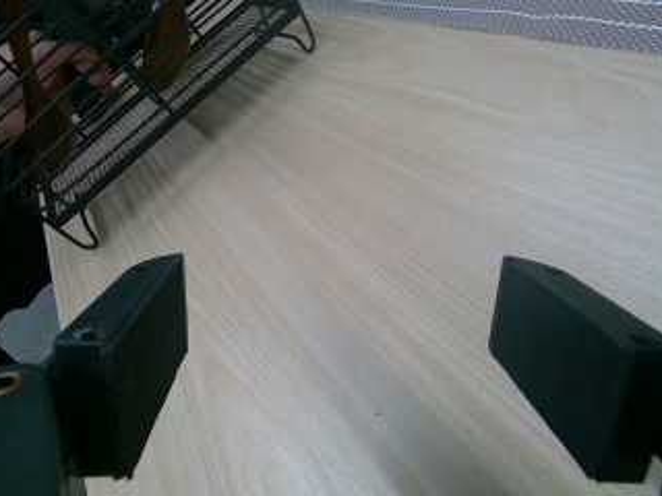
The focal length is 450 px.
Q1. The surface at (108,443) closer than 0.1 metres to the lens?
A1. yes

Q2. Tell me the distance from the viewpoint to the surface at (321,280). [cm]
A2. It's about 18.0 centimetres away.

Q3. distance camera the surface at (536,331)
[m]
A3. Approximately 0.087 metres.

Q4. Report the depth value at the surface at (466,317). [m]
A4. The camera is 0.145 metres from the surface at (466,317).

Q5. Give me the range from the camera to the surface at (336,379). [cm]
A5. Depth: 15.2 centimetres.

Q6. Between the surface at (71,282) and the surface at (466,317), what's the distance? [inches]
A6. Just about 9.4 inches.

